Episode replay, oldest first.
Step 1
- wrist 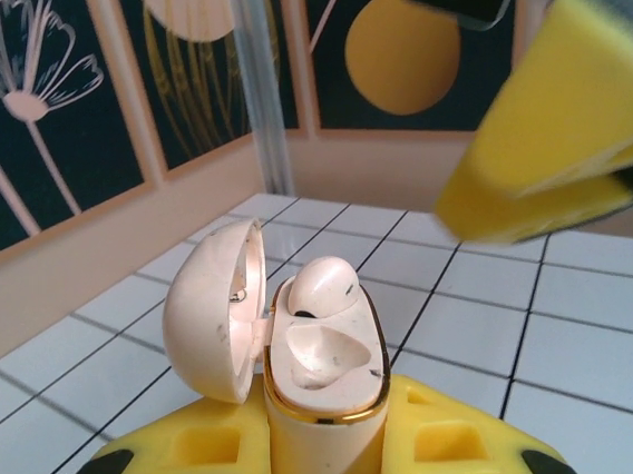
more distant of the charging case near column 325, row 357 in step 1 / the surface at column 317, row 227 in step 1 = the surface at column 317, row 227 in step 1
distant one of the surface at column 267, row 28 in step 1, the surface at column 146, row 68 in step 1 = the surface at column 267, row 28 in step 1
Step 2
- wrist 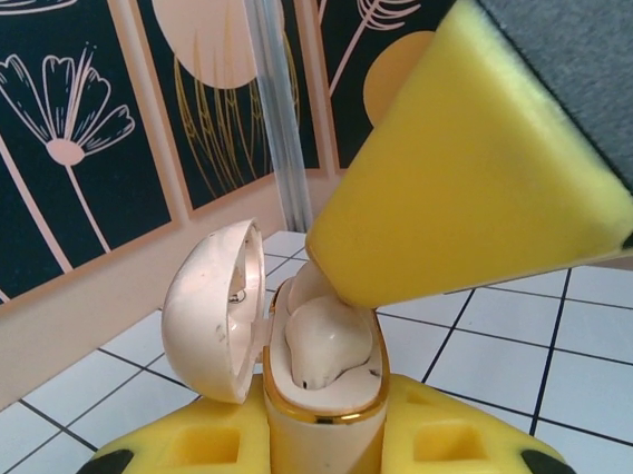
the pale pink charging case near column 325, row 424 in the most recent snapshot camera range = 66 mm
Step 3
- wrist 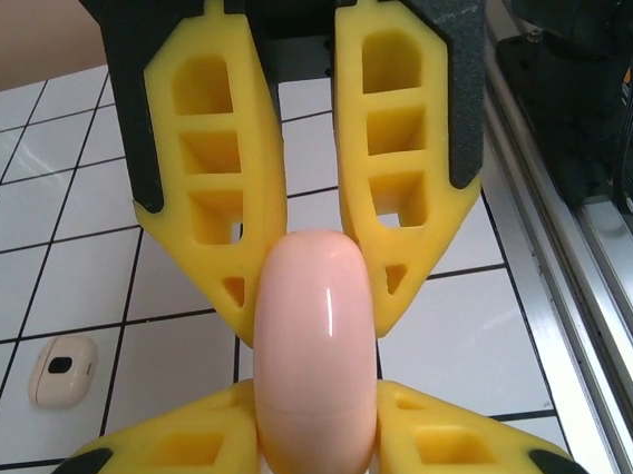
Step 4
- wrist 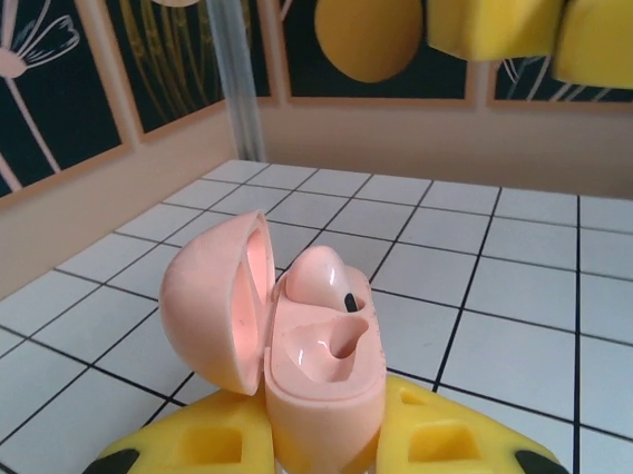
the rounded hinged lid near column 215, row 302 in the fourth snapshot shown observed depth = 66 mm
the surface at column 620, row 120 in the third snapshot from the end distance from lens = 44 mm
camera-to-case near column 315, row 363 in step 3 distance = 65 mm
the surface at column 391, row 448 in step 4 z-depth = 64 mm
